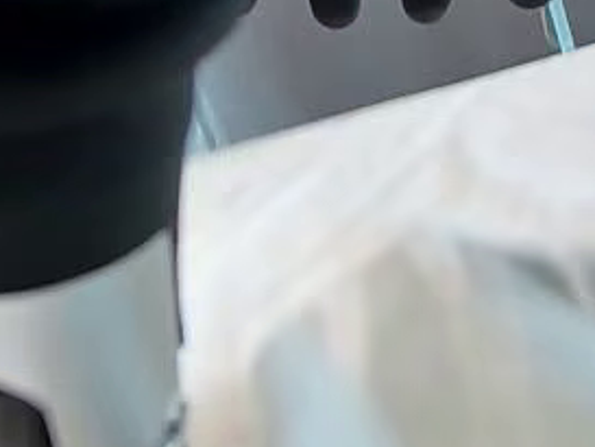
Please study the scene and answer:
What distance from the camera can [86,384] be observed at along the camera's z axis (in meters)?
0.074

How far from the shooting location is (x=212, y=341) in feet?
0.717

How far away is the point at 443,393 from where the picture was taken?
155 mm

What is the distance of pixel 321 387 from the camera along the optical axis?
0.574ft

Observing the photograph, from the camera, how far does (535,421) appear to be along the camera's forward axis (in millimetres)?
136

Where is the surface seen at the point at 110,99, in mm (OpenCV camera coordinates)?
(-15, -11, 60)

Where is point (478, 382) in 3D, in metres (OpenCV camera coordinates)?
(0.041, 0.036, 0.154)

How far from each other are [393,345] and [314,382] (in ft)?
0.071

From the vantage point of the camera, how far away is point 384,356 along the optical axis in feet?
0.578

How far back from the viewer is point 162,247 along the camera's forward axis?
73 millimetres

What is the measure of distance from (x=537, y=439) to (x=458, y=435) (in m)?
0.017

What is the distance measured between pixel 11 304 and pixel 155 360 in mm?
16

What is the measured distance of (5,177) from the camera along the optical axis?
0.194 feet

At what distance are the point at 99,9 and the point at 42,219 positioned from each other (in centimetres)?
1.8

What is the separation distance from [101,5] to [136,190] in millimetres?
17

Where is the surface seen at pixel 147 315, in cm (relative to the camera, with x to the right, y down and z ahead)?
(-1.5, 0.9, 7.4)

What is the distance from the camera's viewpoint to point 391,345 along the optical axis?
0.180m
